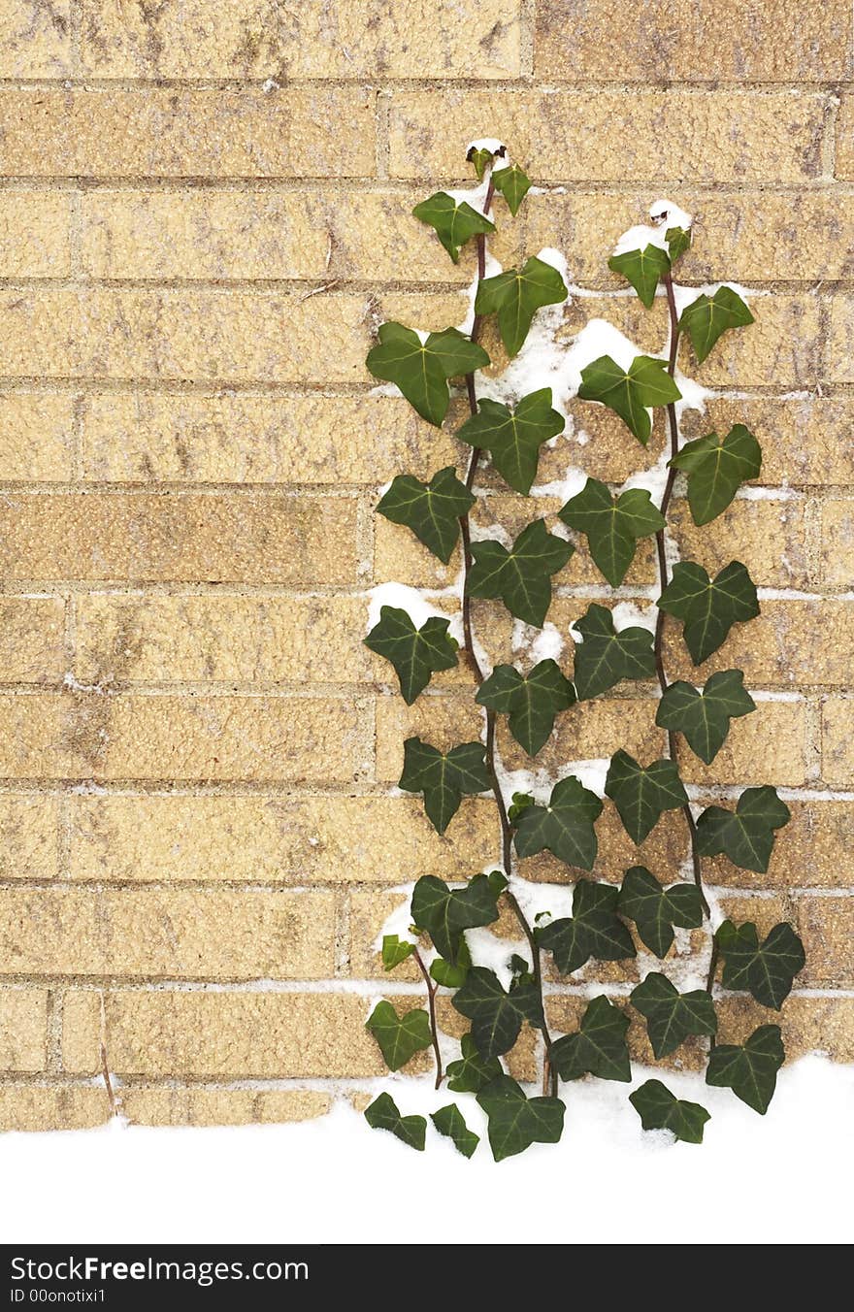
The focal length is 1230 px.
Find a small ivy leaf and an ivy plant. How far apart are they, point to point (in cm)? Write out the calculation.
Small ivy leaf: pixel (424, 365), depth ≈ 82.3 cm
Ivy plant: pixel (563, 694), depth ≈ 84.6 cm
Difference across the image ≈ 24.0 cm
Depth difference = 84.6 - 82.3 = 2.3 cm
Straight-line distance = √(difference across the image² + depth difference²) = √(24.0² + 2.3²) = 24.1 cm
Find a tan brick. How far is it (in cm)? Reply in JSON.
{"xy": [614, 131], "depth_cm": 84.1}
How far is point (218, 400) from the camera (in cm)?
86.0
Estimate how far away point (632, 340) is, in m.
0.854
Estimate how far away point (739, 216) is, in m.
0.844
